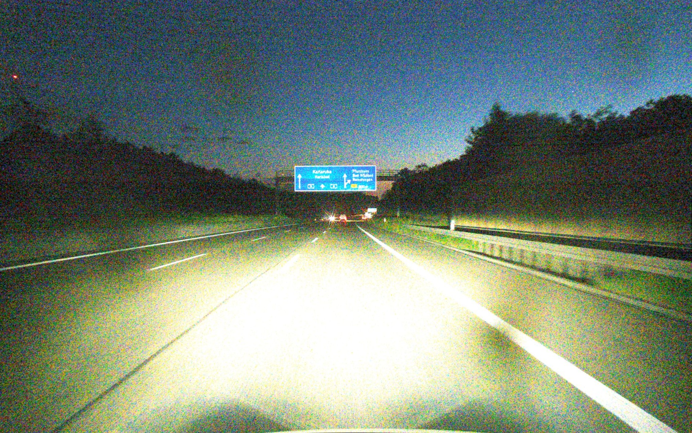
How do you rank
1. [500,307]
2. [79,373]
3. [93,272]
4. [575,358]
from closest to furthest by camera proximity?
1. [79,373]
2. [575,358]
3. [500,307]
4. [93,272]

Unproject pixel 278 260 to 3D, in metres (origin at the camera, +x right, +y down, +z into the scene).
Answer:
(-2.42, 1.50, 19.24)

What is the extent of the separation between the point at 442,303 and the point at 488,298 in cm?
123

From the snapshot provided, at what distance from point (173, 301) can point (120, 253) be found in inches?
516

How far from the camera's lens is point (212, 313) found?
8995 millimetres

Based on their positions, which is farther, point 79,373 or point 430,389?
point 79,373

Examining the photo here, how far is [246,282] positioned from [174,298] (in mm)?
2725

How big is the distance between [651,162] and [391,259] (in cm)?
902

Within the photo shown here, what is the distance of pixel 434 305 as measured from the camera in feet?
33.1

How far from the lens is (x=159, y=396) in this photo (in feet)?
16.3

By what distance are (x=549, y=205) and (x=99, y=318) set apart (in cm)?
1739

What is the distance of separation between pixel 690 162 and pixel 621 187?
3300mm

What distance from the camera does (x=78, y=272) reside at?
14999 millimetres

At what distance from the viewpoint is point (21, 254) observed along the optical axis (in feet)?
58.8

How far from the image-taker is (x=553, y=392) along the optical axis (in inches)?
208

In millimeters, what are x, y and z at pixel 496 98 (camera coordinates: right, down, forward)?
(11970, -9039, 48167)

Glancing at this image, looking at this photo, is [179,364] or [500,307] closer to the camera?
[179,364]

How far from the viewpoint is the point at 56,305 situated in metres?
9.72

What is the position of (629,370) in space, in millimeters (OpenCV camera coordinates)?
(2840, 1537, 5951)

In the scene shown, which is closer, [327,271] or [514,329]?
[514,329]

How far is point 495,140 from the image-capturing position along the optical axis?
45844 millimetres

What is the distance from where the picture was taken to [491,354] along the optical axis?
658 centimetres

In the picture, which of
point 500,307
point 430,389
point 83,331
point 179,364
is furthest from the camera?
point 500,307
